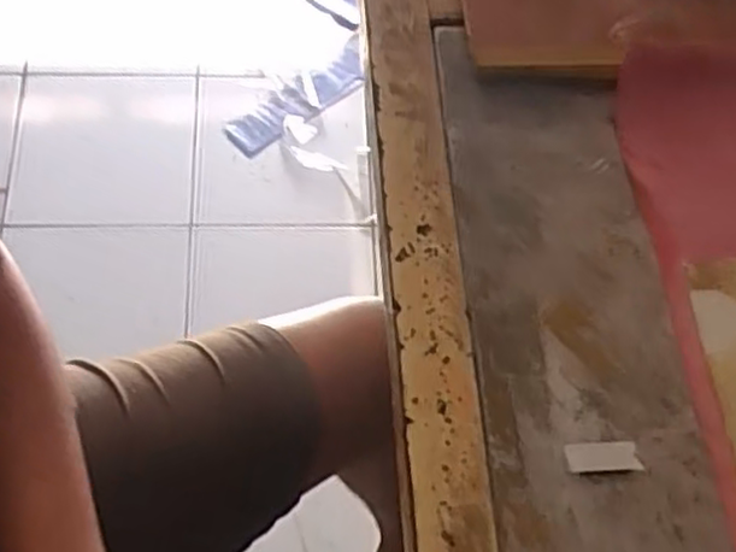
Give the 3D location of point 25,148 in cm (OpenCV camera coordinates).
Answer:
(-60.8, -22.6, 150.0)

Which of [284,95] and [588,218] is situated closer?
[588,218]

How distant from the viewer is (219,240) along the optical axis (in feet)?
4.745

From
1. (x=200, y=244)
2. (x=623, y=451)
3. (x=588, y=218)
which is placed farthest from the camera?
(x=200, y=244)

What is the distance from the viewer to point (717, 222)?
1.434 feet

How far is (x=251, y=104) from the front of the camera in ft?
5.082

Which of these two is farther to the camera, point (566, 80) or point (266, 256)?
point (266, 256)

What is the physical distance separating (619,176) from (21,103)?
135.5 centimetres

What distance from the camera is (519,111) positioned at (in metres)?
0.449

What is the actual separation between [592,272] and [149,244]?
1.155 metres

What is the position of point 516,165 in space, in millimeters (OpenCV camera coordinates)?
(75, -56, 430)

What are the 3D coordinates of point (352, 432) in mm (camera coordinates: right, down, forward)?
(-17, 172, 933)

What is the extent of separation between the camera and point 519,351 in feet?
1.295

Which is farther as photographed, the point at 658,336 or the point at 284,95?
the point at 284,95

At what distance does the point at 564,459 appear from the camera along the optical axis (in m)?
0.371

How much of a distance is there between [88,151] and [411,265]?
122.6 centimetres

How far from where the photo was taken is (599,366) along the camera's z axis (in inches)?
15.46

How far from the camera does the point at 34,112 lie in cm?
154.0

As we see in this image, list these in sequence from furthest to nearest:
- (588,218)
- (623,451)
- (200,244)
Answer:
1. (200,244)
2. (588,218)
3. (623,451)

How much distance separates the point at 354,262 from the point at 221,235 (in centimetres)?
23.3

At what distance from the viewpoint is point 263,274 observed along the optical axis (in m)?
1.468

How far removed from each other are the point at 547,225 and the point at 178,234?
1.101 m

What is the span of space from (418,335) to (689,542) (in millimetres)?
147
